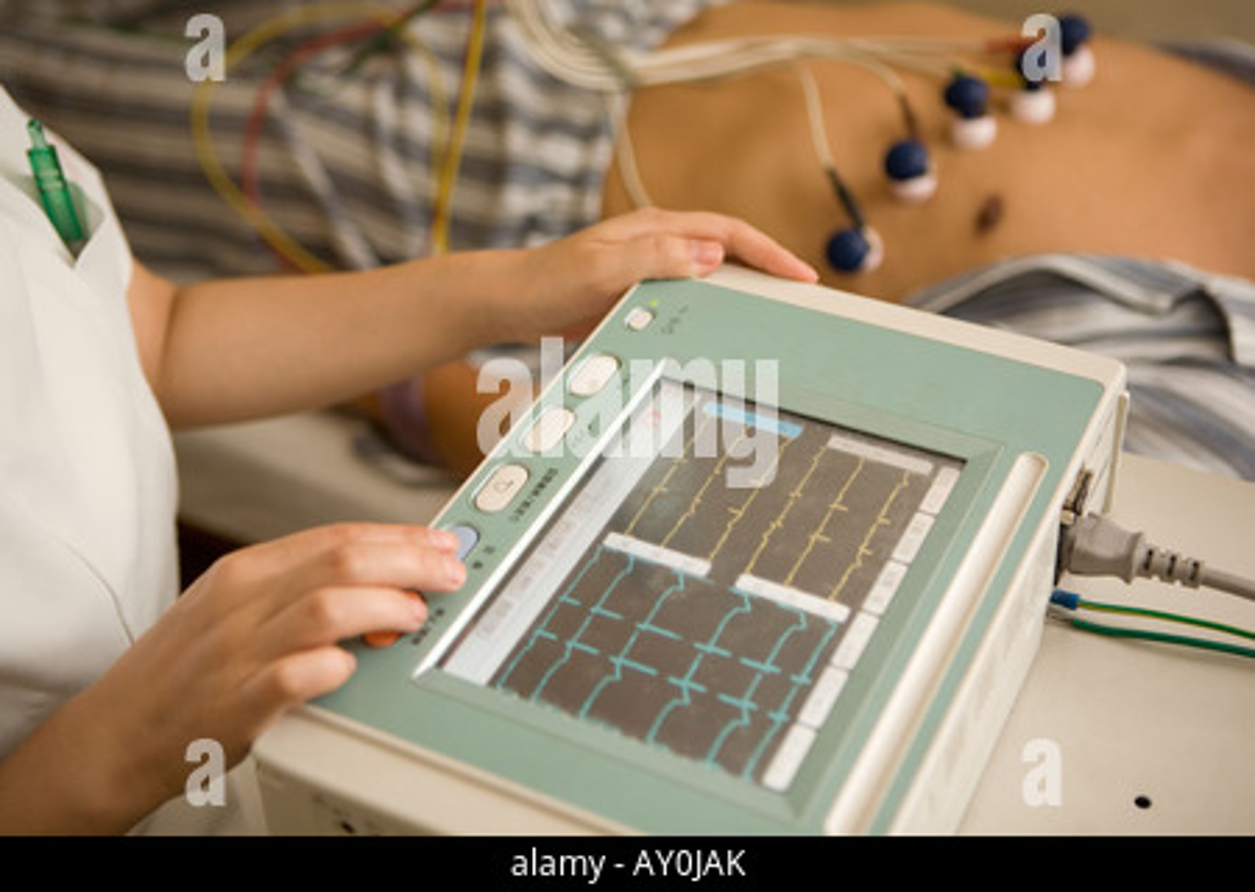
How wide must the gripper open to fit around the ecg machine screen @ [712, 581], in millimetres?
Just about 203 millimetres.
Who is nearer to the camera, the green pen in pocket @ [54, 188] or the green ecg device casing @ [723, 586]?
The green ecg device casing is in front.
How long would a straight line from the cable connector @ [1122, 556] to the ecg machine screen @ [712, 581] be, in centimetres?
About 17.7 centimetres apart.
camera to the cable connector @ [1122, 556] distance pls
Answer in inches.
Estimated at 34.2 inches.
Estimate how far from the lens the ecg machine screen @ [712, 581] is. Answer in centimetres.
Close to 81.9 centimetres.
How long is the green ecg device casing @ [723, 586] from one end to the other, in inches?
My estimate is 14.2 inches.
